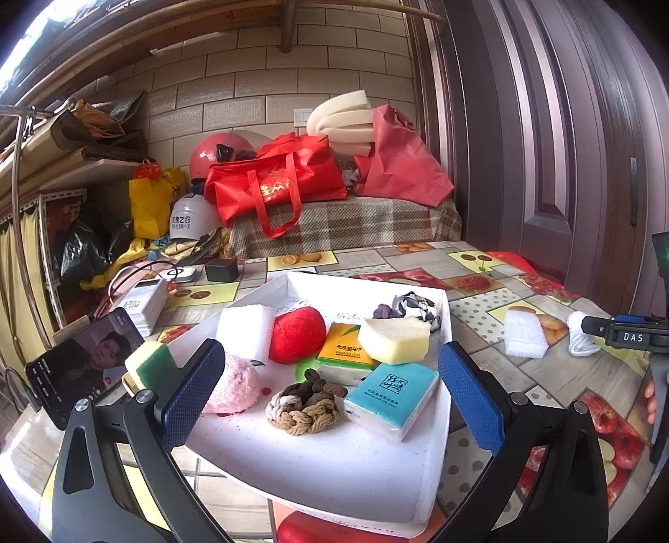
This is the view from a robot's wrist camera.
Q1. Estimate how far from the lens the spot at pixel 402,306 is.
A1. about 304 millimeters

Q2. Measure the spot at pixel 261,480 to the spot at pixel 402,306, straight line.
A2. about 242 millimeters

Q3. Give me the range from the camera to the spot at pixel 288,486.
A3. about 127 millimeters

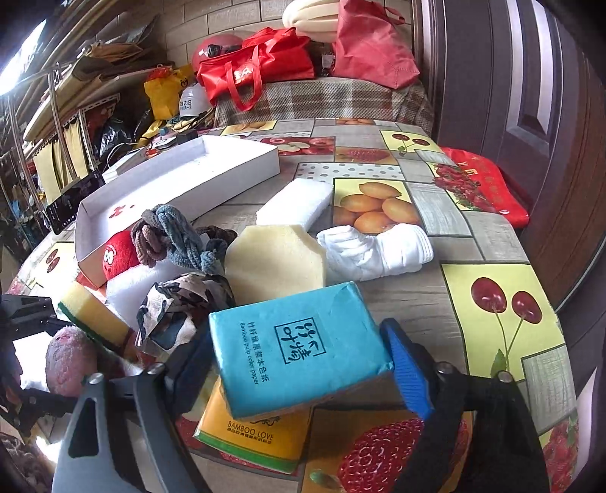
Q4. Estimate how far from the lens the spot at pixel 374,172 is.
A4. about 316 millimeters

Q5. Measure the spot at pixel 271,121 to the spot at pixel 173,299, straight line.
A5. about 605 millimeters

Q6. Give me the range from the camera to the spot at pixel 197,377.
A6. about 78 millimeters

